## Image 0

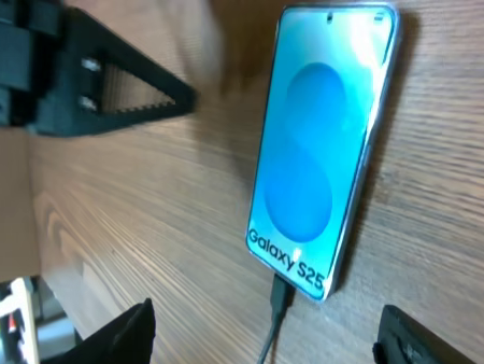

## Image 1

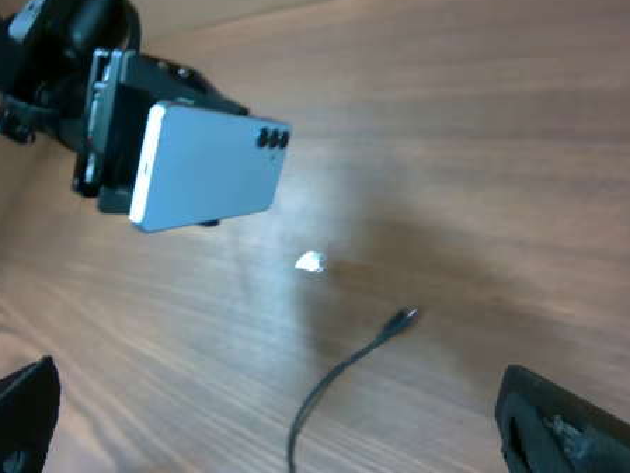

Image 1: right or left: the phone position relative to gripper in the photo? Left
